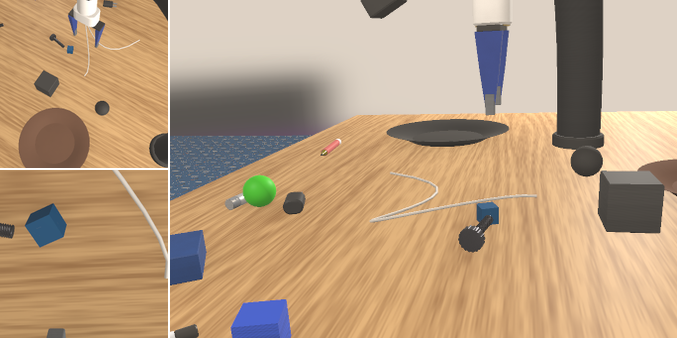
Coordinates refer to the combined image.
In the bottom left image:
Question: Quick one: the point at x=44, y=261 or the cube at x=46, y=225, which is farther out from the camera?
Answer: The point at x=44, y=261

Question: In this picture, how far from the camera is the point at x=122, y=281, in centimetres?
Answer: 28 cm

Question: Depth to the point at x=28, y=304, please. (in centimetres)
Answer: 30 cm

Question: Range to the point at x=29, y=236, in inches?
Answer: 10 in

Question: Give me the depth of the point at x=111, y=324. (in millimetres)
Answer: 302 mm

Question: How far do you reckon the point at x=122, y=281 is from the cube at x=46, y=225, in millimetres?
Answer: 81 mm

